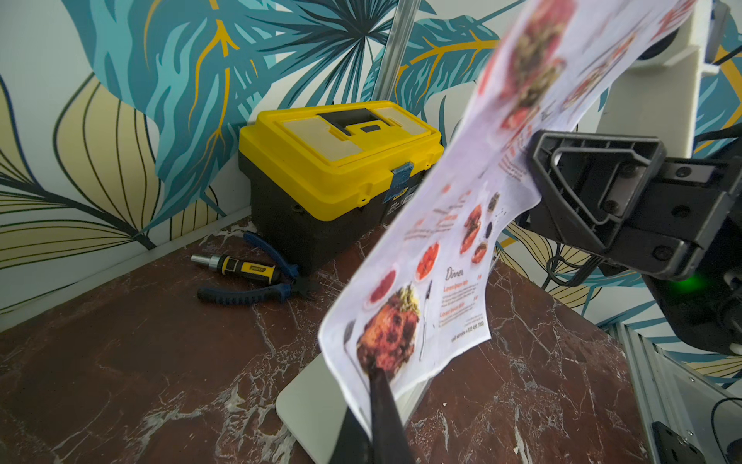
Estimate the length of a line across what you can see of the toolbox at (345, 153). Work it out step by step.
Actual size ≈ 35.2 cm
Edge pixels: (252, 215), (408, 112)
Size in the image = √((408 − 252)² + (215 − 112)²) = 187 px
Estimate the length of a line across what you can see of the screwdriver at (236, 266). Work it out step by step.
Actual size ≈ 12.1 cm
Edge pixels: (190, 256), (279, 277)
Size in the image = √((279 − 190)² + (277 − 256)²) = 91 px
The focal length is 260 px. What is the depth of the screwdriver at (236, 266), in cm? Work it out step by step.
Depth = focal length × actual size ÷ size in the image = 260 × 12.1 ÷ 91 = 34.6 cm
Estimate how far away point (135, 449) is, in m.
0.23
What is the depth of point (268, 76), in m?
0.39
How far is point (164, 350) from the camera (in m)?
0.28
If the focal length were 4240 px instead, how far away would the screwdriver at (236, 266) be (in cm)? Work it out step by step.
Depth = focal length × actual size ÷ size in the image = 4240 × 12.1 ÷ 91 = 563.8 cm
